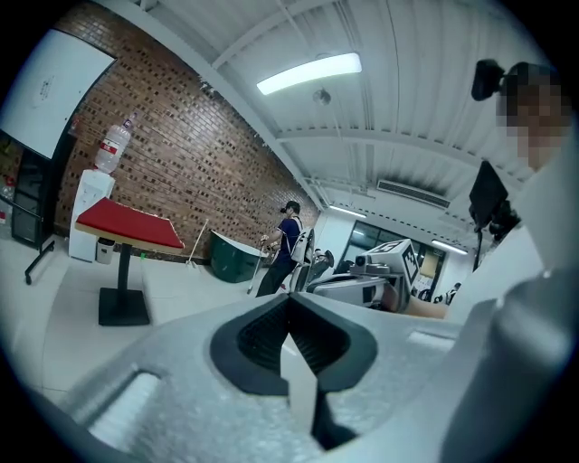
Point column 373, row 199 or point column 385, row 238: which one is nearer the camera?
Answer: point column 373, row 199
Give the depth of point column 270, row 227 relative to the camera. (in feet) Digits only.
Answer: 10.7
Which is farther away in this picture, point column 193, row 138 or point column 384, row 164?
Answer: point column 384, row 164
camera to point column 361, row 137 distance pls
(in feet) Digits only.
Answer: 5.3
i need the depth for point column 372, row 240
(in feet) Digits only.
Answer: 14.3
how far between point column 193, row 138 and point column 384, row 164
(in feet) Digits only.
Answer: 10.0
